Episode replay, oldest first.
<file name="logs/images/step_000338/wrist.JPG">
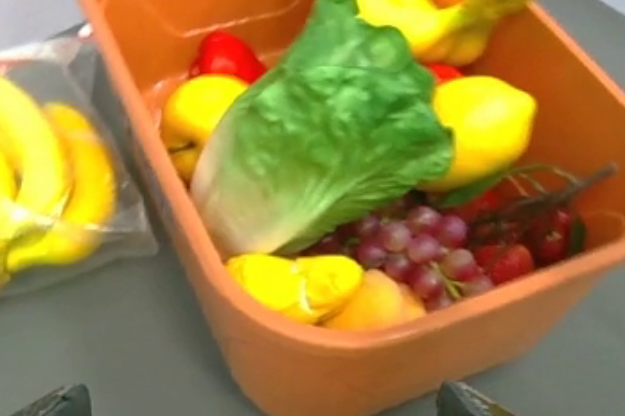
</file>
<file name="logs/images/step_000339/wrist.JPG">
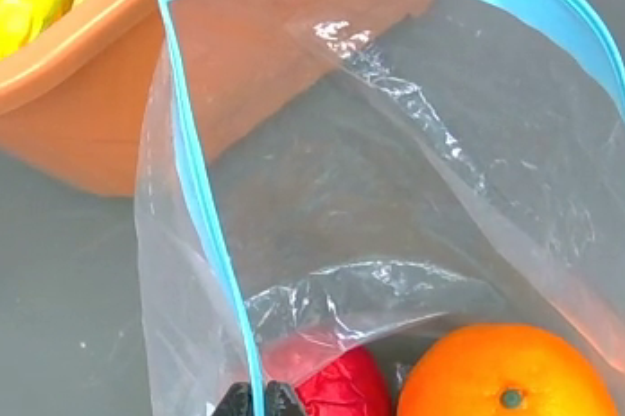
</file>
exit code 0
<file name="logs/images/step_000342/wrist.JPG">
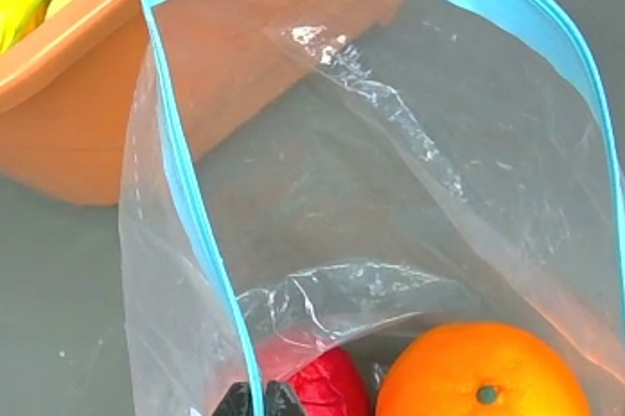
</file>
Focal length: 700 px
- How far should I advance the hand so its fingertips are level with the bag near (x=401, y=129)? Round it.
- 8 inches
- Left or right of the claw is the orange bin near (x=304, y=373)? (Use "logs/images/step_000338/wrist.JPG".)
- right
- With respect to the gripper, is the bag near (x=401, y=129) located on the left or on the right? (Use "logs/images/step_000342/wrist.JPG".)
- right
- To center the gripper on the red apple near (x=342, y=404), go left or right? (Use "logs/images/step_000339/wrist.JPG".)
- right
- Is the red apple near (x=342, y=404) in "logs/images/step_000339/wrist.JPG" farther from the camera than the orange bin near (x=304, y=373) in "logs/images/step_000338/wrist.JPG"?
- no
